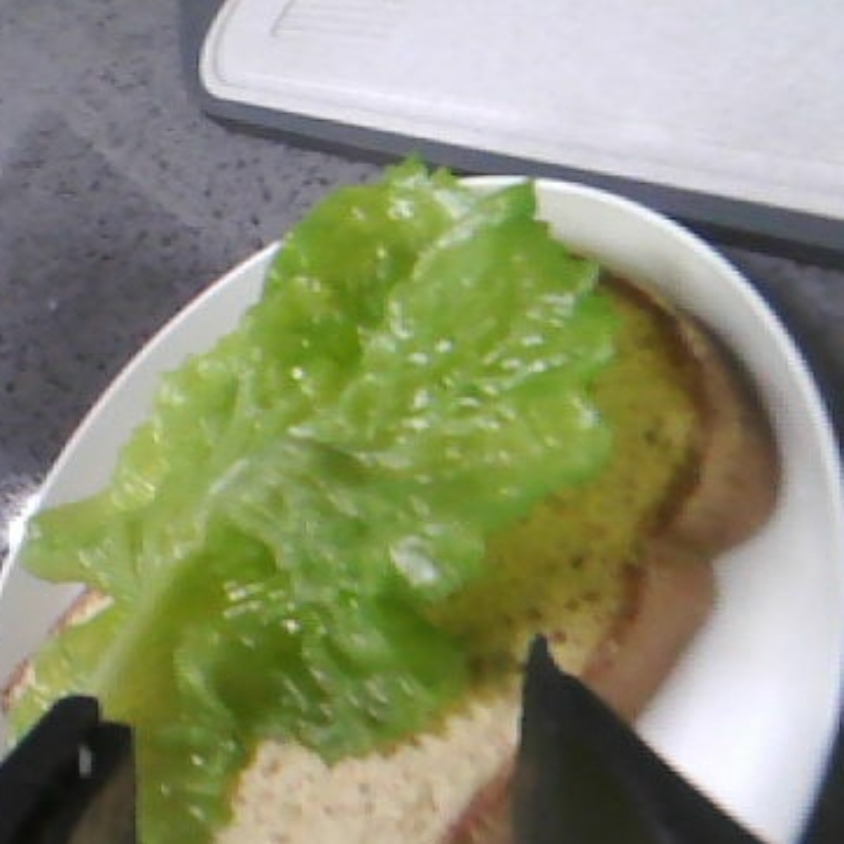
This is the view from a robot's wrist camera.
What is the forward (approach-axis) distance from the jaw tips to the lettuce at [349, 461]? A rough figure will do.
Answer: roughly 8 centimeters
